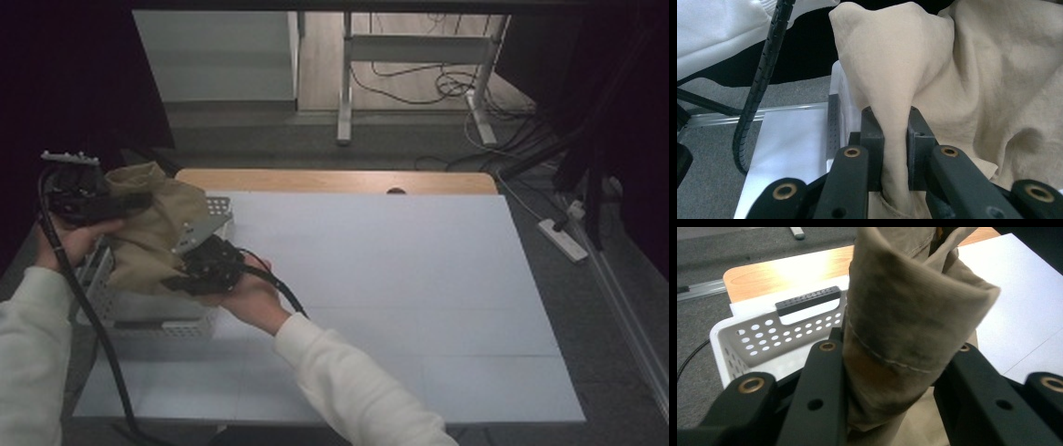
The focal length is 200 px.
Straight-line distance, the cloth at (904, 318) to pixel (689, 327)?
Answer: 121.4 centimeters
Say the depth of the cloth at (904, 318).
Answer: 4.9 centimeters
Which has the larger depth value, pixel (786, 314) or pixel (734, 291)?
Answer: pixel (734, 291)
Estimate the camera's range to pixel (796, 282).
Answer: 36.5 centimeters
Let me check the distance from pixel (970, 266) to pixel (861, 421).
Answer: 51.6 centimeters
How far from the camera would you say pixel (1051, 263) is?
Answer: 63.6 centimeters
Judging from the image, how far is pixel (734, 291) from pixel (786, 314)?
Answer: 17.5 centimeters
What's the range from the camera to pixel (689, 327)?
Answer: 91.5 centimeters
